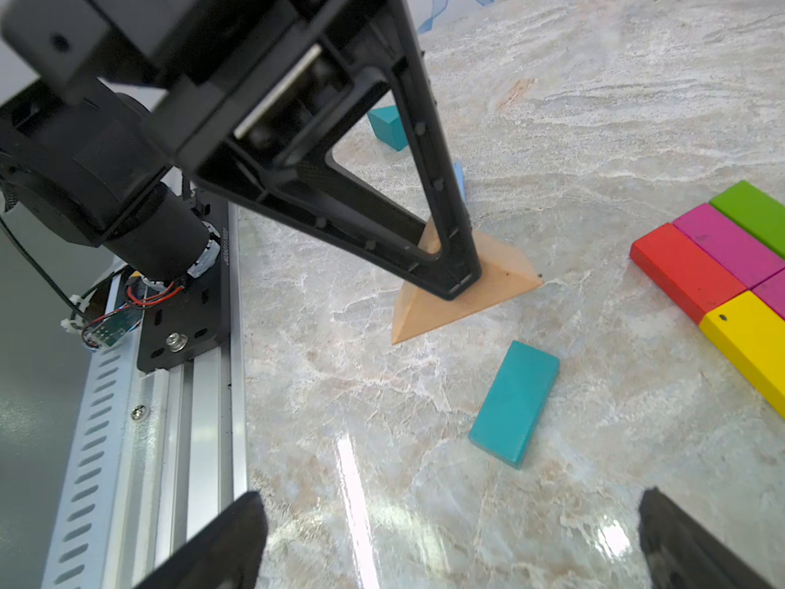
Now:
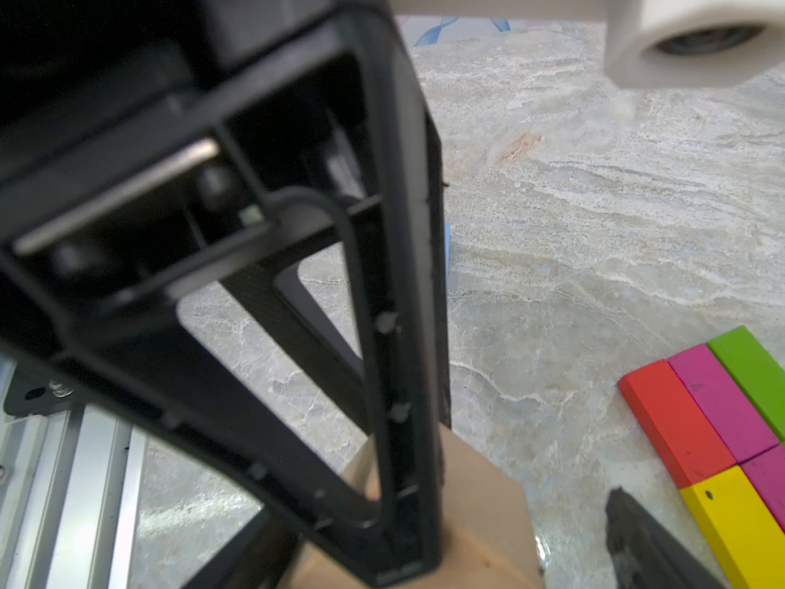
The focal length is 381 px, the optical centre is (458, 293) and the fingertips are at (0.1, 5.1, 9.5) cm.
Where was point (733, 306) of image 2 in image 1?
[735, 172]
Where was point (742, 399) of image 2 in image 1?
[748, 238]
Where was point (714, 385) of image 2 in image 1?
[718, 233]
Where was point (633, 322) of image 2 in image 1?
[640, 205]
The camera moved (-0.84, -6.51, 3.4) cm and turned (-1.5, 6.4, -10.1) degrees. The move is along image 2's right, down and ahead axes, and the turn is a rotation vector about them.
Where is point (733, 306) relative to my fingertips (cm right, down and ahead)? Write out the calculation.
Same point in image 1: (735, 172)
Lens distortion: small, but non-square pixels can throw off triangulation
Depth by eye ≈ 26.7 cm
Right of the camera ≈ 19.4 cm
Down from the camera ≈ 0.8 cm
Offset = (right, down, depth) − fingertips = (19.4, 0.8, 26.7) − (0.1, 5.1, 9.5) = (19.3, -4.3, 17.2) cm
Between the fingers? no
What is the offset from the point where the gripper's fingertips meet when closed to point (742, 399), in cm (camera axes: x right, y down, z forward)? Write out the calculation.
Same point in image 1: (748, 238)
Lens distortion: small, but non-square pixels can throw off triangulation
Depth by eye ≈ 21.8 cm
Right of the camera ≈ 16.4 cm
Down from the camera ≈ 5.6 cm
Offset = (right, down, depth) − fingertips = (16.4, 5.6, 21.8) − (0.1, 5.1, 9.5) = (16.3, 0.5, 12.3) cm
Between the fingers? no
